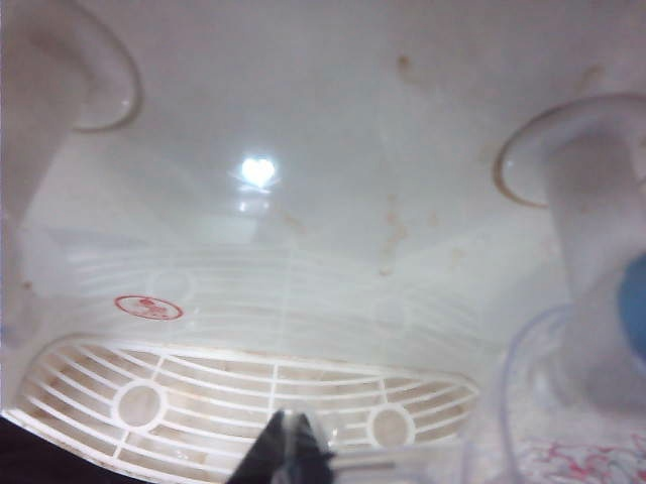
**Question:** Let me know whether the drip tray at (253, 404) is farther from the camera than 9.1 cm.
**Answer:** yes

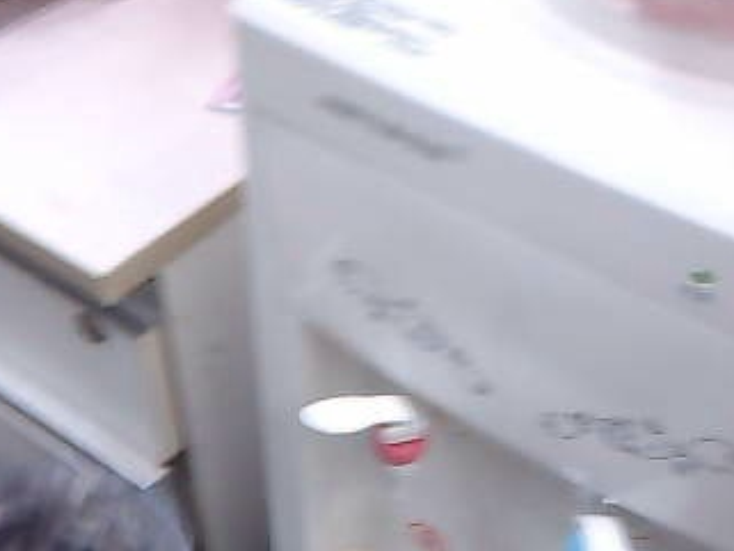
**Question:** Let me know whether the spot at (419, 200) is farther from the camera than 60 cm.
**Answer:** no

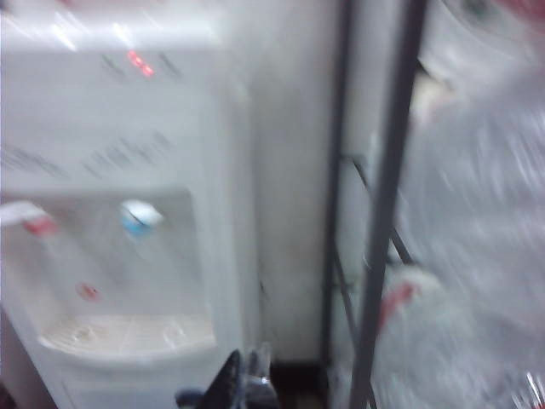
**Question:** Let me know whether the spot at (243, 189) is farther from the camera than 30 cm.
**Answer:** yes

